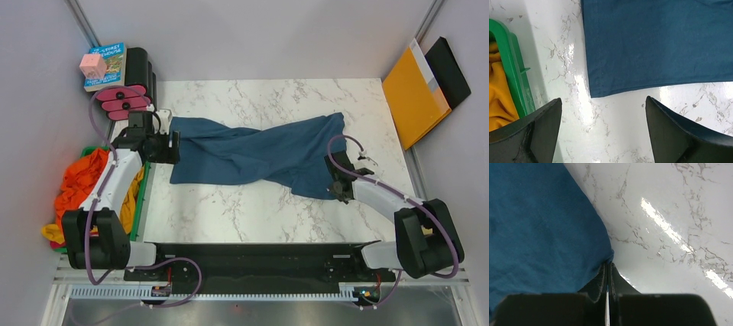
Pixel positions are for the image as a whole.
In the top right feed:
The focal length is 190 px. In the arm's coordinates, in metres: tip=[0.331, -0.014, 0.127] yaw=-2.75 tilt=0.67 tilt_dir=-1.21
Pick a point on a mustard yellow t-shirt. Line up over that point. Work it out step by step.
Mustard yellow t-shirt: pixel (494, 92)
Going straight down, the gripper lands at: (601, 75)
Error right in the image ≈ -0.111 m
Error up in the image ≈ -0.003 m
Image right, in the arm's axes = (cos(yaw), sin(yaw)) = (cos(-2.75), sin(-2.75)) = (-0.924, -0.382)
Image up, in the arm's axes = (-sin(yaw), cos(yaw)) = (0.382, -0.924)
Move = error right × image right + error up × image up = -0.111 × (-0.924, -0.382) + (-0.003) × (0.382, -0.924) = (0.101, 0.045) m
Target = tip + move = (0.331, -0.014) + (0.101, 0.045) = (0.432, 0.031) m
Length of the move = √(0.101² + 0.045²) = 0.111 m
Lined up before the move (within 0.02 m)? 0.111 ≥ 0.02, so no
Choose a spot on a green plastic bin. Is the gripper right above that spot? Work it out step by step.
Green plastic bin: pixel (510, 68)
Going straight down, the gripper lands at: (601, 75)
Error right in the image ≈ -0.096 m
Error up in the image ≈ 0.019 m
Image right, in the arm's axes = (cos(yaw), sin(yaw)) = (cos(-2.75), sin(-2.75)) = (-0.924, -0.382)
Image up, in the arm's axes = (-sin(yaw), cos(yaw)) = (0.382, -0.924)
Move = error right × image right + error up × image up = -0.096 × (-0.924, -0.382) + 0.019 × (0.382, -0.924) = (0.096, 0.019) m
Target = tip + move = (0.331, -0.014) + (0.096, 0.019) = (0.427, 0.005) m
Length of the move = √(0.096² + 0.019²) = 0.098 m
Lined up (within 0.02 m)? 0.098 ≥ 0.02, so no
